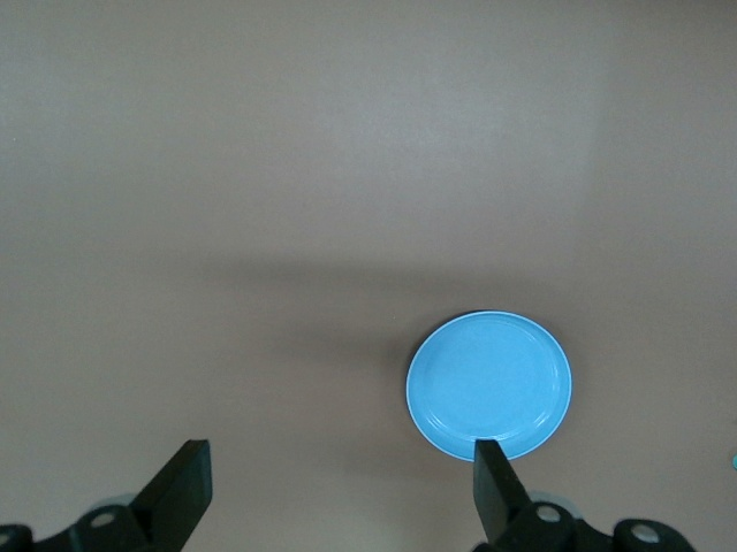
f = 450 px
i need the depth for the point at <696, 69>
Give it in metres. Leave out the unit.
0.47
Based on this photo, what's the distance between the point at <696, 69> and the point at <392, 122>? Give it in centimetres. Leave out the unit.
33
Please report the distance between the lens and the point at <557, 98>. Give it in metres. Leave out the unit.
0.49
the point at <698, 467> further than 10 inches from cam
Yep.
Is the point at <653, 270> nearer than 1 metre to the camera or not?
Yep.
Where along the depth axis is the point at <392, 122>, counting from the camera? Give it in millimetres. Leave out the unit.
501
